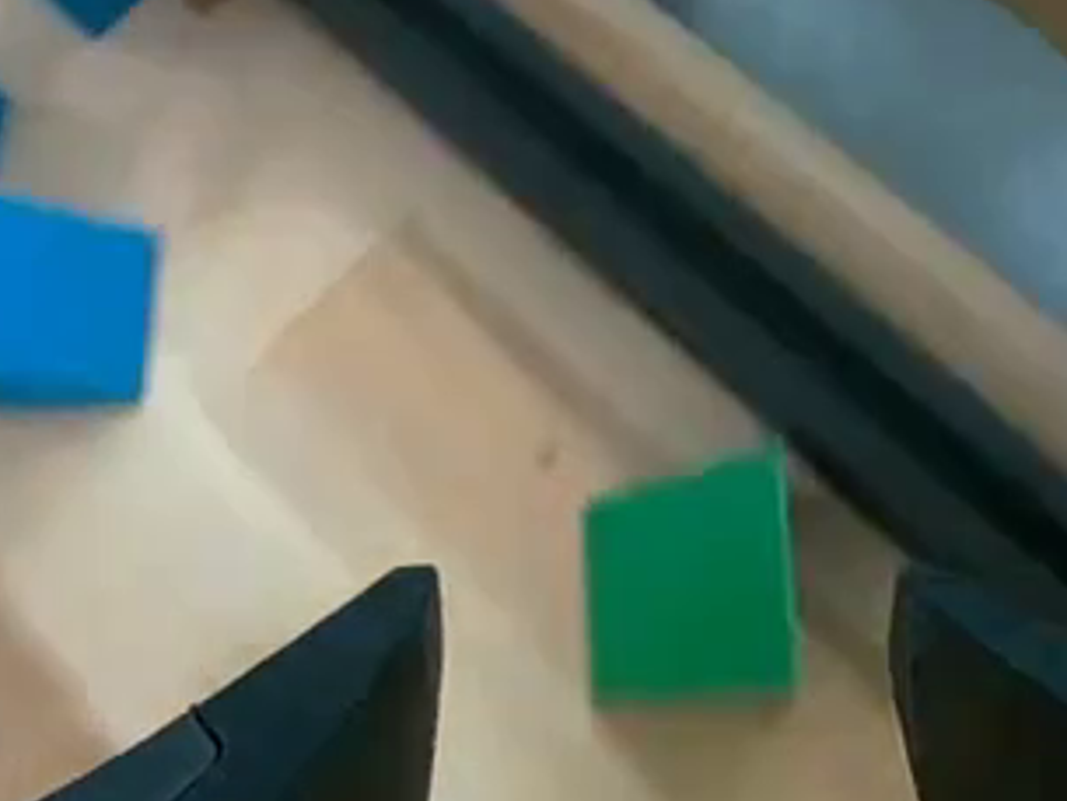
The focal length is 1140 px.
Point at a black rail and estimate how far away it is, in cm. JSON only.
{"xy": [876, 330], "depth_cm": 16.2}
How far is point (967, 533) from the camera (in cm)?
15.4
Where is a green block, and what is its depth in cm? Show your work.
Position in the image: (690, 582)
Edge pixels: (681, 472), (697, 699)
Span in the image = sqrt((697 - 681)**2 + (699 - 472)**2) = 228 px
Physical span ~ 3.1 cm
Distance from the camera = focal length * physical span / span in the image = 1140 * 3.1 / 228 = 15.5 cm
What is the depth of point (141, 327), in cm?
19.2
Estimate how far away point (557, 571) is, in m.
0.172
